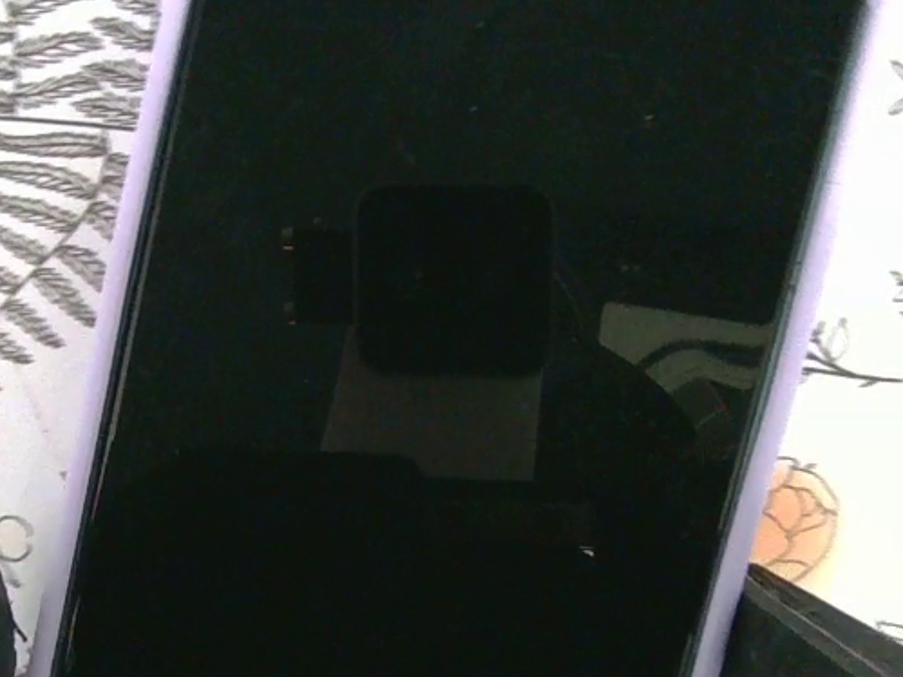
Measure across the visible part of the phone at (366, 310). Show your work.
Actual size ≈ 8.4 cm
Endpoints: (110, 259), (790, 395)
Size in pixels = sqrt((790 - 110)^2 + (395 - 259)^2) = 693 px
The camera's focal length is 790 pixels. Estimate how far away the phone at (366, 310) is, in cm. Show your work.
Distance from the camera = focal length * actual size / size in pixels = 790 * 8.4 / 693 = 9.6 cm
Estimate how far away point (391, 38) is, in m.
0.09
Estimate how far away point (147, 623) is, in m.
0.10
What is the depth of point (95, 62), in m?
0.10
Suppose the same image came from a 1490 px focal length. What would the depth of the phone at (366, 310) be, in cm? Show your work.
Distance from the camera = focal length * actual size / size in pixels = 1490 * 8.4 / 693 = 18.1 cm
